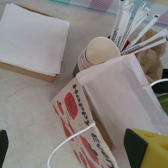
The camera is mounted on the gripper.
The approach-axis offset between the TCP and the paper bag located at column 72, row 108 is 13.6cm.
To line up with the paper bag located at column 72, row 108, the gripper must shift right.
